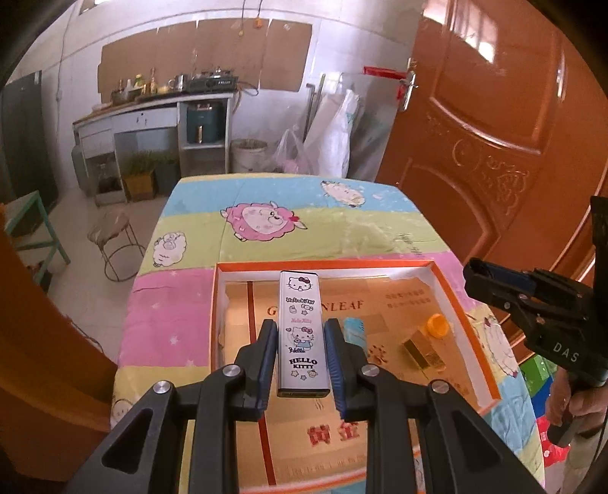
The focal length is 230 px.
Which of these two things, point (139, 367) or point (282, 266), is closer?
point (139, 367)

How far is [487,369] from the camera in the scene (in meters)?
0.194

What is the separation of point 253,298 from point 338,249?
15.2 centimetres

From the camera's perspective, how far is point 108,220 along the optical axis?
0.846 m

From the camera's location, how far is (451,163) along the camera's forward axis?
1.959ft

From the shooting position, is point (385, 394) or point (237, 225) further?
point (237, 225)

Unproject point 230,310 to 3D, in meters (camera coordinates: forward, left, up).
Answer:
(0.240, 0.077, -0.049)

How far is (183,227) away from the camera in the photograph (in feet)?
1.076

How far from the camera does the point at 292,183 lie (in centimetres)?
47.1

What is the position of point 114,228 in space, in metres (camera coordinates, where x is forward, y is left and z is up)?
(0.821, 0.874, 0.173)

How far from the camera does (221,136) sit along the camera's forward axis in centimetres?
135.0

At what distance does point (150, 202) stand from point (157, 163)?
29.3cm

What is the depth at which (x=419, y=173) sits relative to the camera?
758 millimetres

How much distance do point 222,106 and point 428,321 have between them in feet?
5.285

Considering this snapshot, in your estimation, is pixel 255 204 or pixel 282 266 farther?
pixel 255 204

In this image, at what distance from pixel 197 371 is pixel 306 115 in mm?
2011

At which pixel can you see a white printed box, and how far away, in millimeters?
(301, 334), 118 millimeters

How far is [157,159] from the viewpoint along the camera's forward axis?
1376 mm
